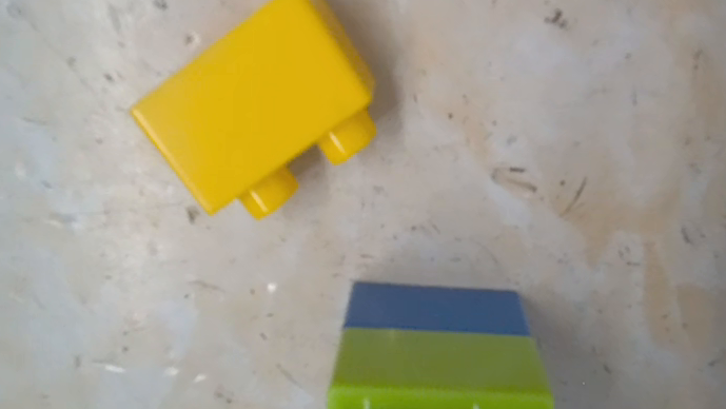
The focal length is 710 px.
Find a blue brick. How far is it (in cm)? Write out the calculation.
Location: (387, 307)
Edge pixels: (347, 304), (524, 312)
Apparent size = sqrt((524 - 347)^2 + (312 - 304)^2) = 177 px
Physical size: about 3.1 cm
Depth = focal length * physical size / apparent size = 710 * 3.1 / 177 = 12.4 cm
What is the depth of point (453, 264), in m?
0.131
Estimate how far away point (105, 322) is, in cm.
13.4
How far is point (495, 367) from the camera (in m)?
0.107
